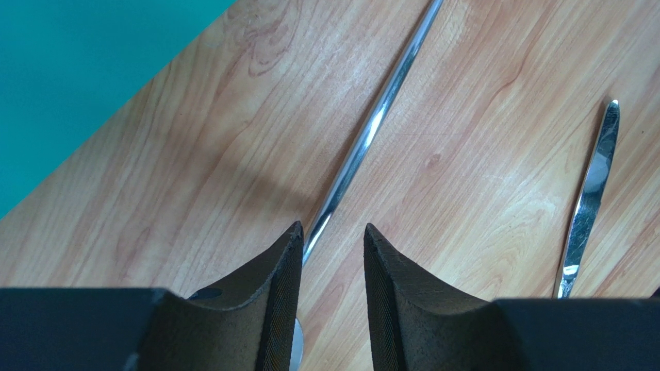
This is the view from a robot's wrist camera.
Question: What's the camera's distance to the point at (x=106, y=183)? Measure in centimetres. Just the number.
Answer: 13.4

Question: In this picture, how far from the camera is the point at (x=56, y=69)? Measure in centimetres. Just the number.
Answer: 11.2

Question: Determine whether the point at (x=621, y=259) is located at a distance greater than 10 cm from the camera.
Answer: yes

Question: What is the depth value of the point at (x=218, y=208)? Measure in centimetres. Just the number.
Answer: 15.1

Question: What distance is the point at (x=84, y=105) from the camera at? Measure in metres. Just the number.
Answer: 0.117

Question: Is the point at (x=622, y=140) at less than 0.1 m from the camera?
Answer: no

